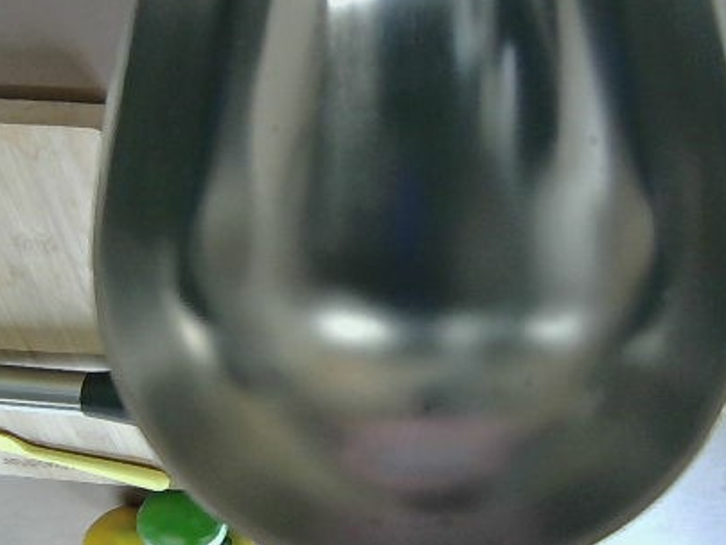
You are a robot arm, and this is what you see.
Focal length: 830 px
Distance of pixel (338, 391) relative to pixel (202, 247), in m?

0.031 metres

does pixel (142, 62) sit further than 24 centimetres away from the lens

no

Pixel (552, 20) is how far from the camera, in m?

0.134 metres

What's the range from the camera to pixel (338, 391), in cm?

12.6 centimetres

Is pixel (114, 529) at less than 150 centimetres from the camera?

yes

